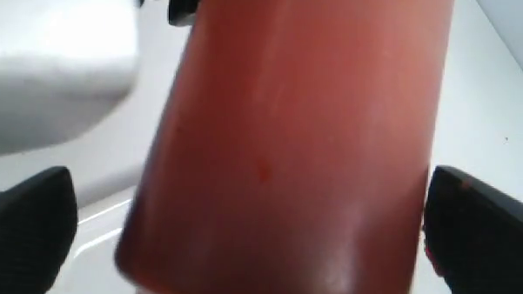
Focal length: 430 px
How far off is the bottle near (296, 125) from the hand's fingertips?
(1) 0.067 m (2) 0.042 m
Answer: (2) 0.042 m
